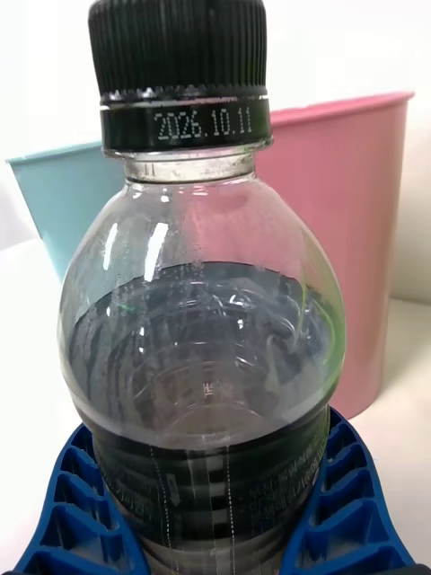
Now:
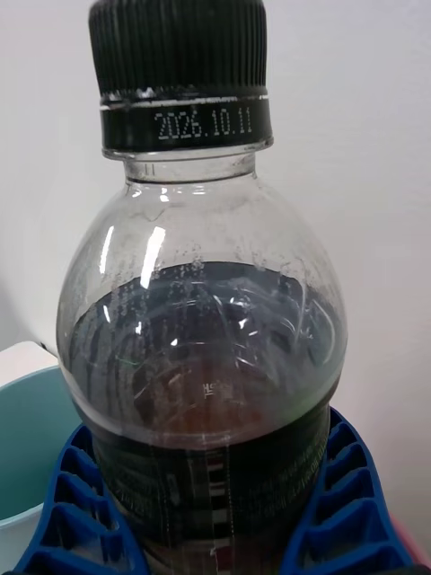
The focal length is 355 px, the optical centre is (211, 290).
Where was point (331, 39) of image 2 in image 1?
out of view
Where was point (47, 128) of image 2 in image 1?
out of view
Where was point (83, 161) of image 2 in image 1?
out of view
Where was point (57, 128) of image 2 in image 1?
out of view
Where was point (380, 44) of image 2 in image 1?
out of view
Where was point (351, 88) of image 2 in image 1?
out of view
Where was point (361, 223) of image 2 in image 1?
out of view
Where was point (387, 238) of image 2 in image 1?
out of view
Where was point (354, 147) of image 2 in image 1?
out of view
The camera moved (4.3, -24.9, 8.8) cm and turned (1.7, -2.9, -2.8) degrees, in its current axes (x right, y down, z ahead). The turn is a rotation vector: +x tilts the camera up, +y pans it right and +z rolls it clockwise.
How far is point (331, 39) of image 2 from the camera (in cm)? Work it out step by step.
In image 1: out of view, so can't triangulate
Estimated depth ≈ 19.5 cm
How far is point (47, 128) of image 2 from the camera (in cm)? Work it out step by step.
In image 1: out of view, so can't triangulate
Estimated depth ≈ 41.8 cm
